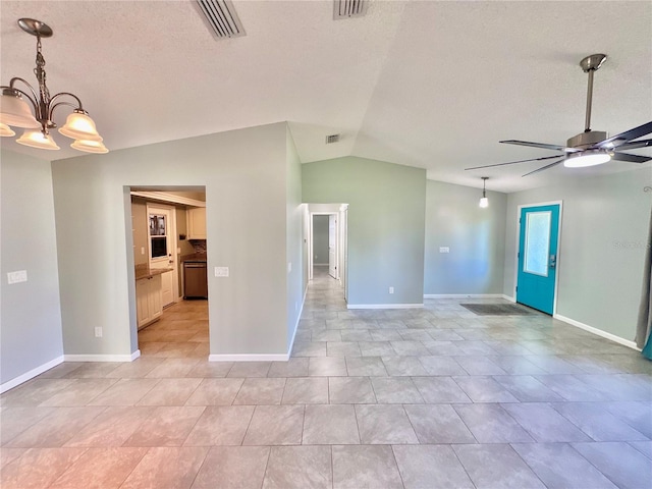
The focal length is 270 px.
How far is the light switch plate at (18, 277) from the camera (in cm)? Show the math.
Edges: (7, 278), (27, 275)
Actual size ≈ 20.9 cm
Apparent size = √((27 - 7)² + (278 - 275)²) = 20 px
Distance from the camera = focal length · actual size / apparent size = 270 · 20.9 / 20 = 282.1 cm
